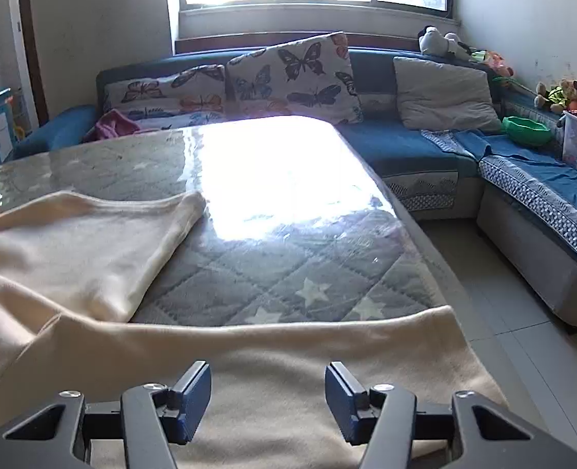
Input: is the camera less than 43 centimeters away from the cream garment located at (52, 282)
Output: Yes.
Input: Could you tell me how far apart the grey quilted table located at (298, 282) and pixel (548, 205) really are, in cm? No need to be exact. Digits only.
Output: 134
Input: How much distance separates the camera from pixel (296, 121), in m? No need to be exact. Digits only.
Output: 0.62
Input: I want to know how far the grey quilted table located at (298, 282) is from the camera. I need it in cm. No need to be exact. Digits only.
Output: 25
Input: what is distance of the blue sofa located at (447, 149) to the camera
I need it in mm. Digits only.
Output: 1586
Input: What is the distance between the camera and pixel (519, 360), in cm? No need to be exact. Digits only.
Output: 101
